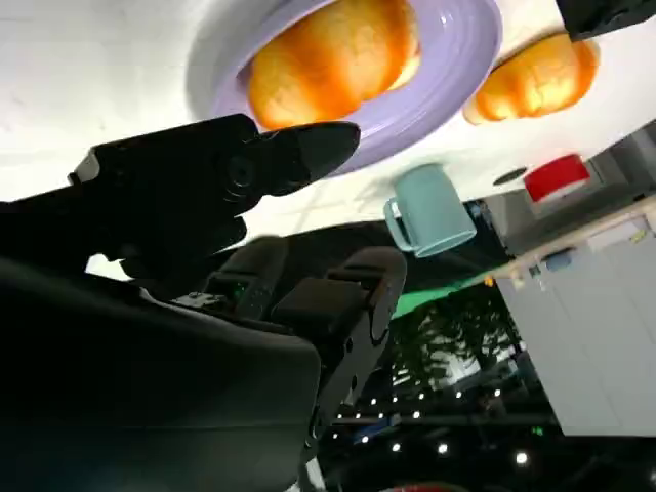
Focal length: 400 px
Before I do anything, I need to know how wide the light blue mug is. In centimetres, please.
9.2

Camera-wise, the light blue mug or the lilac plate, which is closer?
lilac plate

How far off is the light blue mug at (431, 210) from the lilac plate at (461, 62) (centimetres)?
20.5

